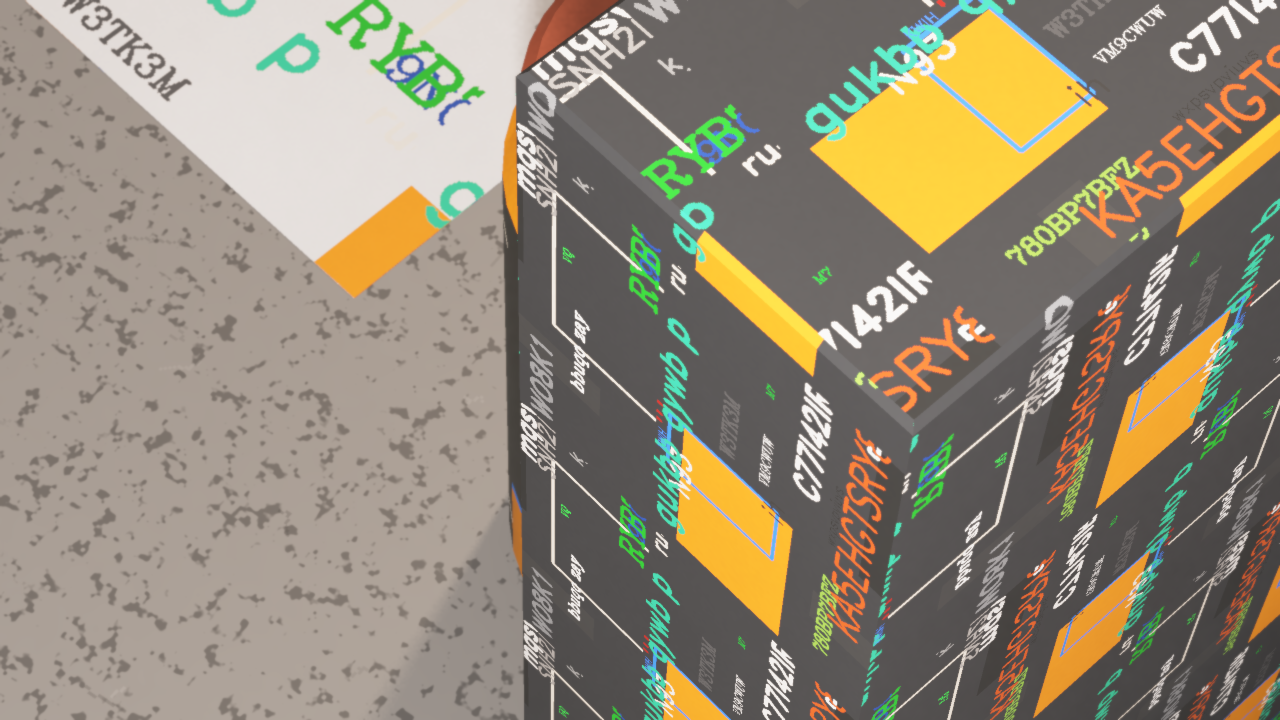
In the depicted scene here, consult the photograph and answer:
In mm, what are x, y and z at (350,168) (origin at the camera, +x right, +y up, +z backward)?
(-54, 36, -624)

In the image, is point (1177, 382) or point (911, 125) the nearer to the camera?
point (911, 125)

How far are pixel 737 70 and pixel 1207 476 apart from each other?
9.4 centimetres

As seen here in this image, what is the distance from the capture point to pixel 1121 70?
300 millimetres

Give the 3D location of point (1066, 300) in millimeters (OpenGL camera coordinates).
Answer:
(37, 5, -288)

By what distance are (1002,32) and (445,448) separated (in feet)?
1.00

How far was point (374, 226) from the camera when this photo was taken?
618 mm

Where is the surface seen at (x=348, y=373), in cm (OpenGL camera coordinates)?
(-5.2, -0.2, -60.2)

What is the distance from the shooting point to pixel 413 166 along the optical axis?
2.049ft

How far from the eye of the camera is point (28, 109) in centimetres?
62.9

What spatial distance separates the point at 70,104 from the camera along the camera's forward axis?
24.81 inches

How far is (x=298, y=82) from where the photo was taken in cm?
63.4

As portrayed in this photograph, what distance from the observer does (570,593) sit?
1.224 feet

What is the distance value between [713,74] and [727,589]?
0.200 ft

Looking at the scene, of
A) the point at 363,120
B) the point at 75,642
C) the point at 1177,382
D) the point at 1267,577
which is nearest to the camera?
the point at 1177,382

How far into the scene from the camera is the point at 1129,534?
35.8 centimetres

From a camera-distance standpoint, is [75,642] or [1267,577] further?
[75,642]

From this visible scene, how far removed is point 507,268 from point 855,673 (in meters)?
0.19

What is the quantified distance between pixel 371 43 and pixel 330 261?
5.0 centimetres

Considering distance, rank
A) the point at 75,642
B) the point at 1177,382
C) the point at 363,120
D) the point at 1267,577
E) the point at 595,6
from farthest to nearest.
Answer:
the point at 363,120 → the point at 75,642 → the point at 595,6 → the point at 1267,577 → the point at 1177,382

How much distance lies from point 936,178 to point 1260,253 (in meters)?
0.04

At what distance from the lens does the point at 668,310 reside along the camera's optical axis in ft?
1.00
